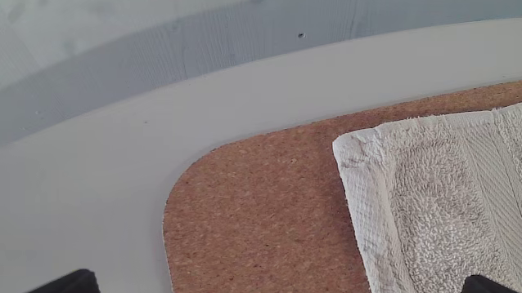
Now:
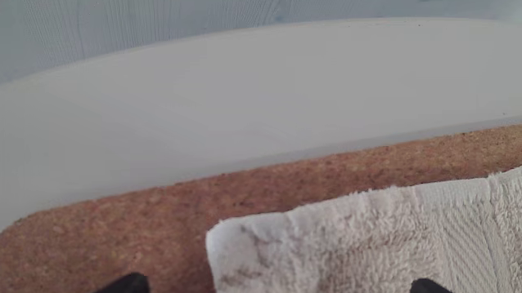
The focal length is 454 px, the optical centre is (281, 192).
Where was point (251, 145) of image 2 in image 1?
[350, 102]
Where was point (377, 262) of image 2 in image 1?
[427, 154]
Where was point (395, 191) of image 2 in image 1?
[433, 117]
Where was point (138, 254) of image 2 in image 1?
[293, 159]
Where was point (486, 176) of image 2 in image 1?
[490, 110]
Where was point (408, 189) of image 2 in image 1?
[440, 116]
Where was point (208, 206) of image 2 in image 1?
[331, 133]
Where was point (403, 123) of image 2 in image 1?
[434, 85]
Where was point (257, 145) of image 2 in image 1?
[353, 101]
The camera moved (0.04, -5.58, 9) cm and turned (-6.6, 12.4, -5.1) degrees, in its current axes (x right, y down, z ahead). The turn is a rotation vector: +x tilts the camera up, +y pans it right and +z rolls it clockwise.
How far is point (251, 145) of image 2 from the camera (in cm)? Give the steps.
Same point in image 1: (350, 102)
Lens distortion: small
Without the rotation = (350, 102) rotated by (6.6, -12.4, 5.1) degrees = (262, 50)
Parallax in y = 50 − 145 = -95 px
Pixels from centre = 50 − 192 = -142 px
Depth = (focal length × move down − pixels from centre × move ahead) ÷ parallax = (454 × (-5.58) − (-142) × 9) ÷ (-95) = (-2533.32 − (-1278)) ÷ (-95) = -1255.32 ÷ (-95) = 13.2 cm
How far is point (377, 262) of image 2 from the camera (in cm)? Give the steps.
Same point in image 1: (427, 154)
Lens distortion: too large to triangulate
Depth by eye ≈ 11.8 cm
